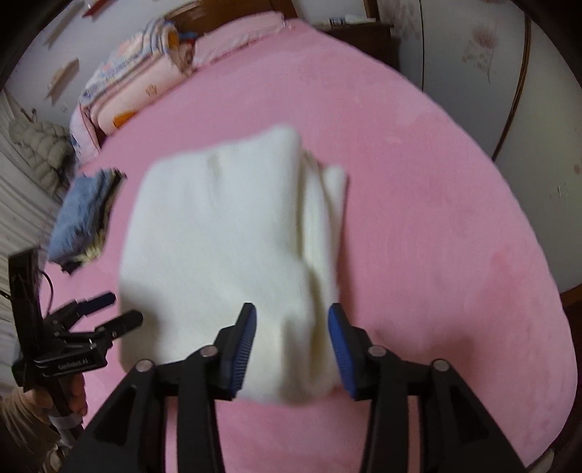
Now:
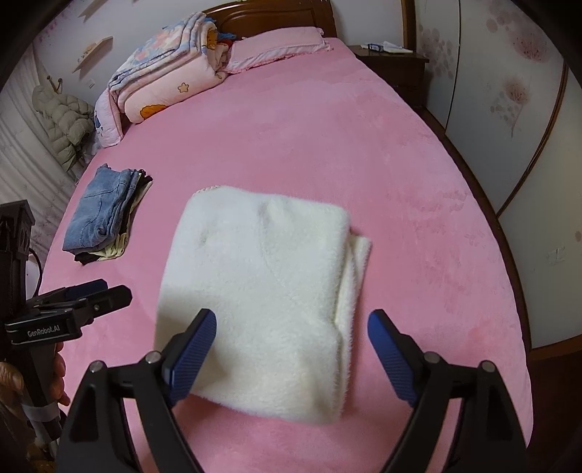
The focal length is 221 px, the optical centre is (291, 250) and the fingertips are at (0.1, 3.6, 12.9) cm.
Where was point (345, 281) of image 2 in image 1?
[311, 204]
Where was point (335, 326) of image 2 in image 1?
[303, 258]
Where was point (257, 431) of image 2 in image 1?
[242, 421]
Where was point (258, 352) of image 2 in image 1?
[215, 314]
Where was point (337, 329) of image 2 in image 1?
[307, 262]
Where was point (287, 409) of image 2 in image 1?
[253, 385]
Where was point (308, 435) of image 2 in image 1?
[303, 421]
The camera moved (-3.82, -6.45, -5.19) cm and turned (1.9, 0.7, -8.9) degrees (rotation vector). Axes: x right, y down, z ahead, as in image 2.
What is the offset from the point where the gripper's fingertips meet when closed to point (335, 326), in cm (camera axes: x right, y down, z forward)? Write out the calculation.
In image 1: (303, 258)
Lens distortion: too large to triangulate
Estimated depth ≈ 23.8 cm
Right of the camera ≈ 5.0 cm
Down from the camera ≈ 8.6 cm
From the fingertips = (right, down, depth) − fingertips = (5.0, 8.6, 23.8) − (0.1, 3.6, 12.9) = (4.9, 5.0, 10.9) cm
Between the fingers? no
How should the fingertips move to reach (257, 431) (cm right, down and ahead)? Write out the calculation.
In image 1: (242, 421)
Lens distortion: too large to triangulate
Estimated depth ≈ 21.1 cm
Right of the camera ≈ -4.3 cm
Down from the camera ≈ 23.2 cm
From the fingertips = (right, down, depth) − fingertips = (-4.3, 23.2, 21.1) − (0.1, 3.6, 12.9) = (-4.4, 19.6, 8.2) cm
Between the fingers? no
